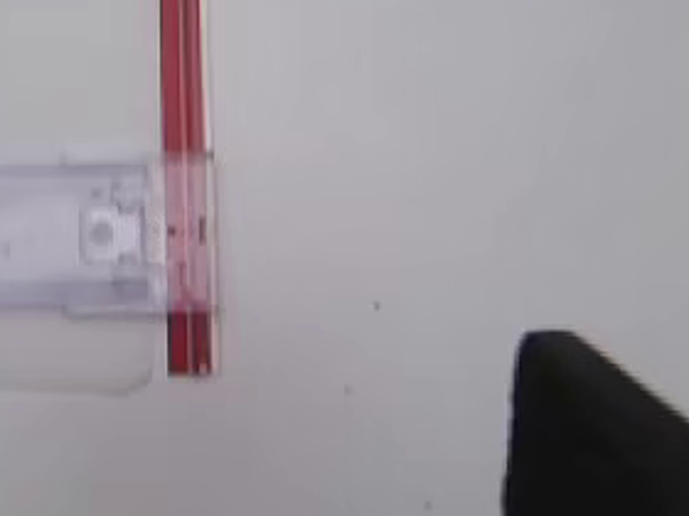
Could you figure out which of pixel (x=599, y=369) and pixel (x=515, y=242) is farther away?
Answer:
The more distant is pixel (x=515, y=242).
how far away is pixel (x=599, y=369) from pixel (x=515, y=242)
Answer:
It comes to 7.3 inches.
Can you tell me whether pixel (x=50, y=242) or pixel (x=557, y=372) is closer to the camera?
Answer:
Looks like pixel (x=557, y=372).
Give me the depth of pixel (x=230, y=224).
Answer:
It's roughly 11.4 inches from the lens.
Estimate the distance that separates pixel (x=47, y=165) and pixel (x=50, y=242).
Answer:
0.7 inches or so.
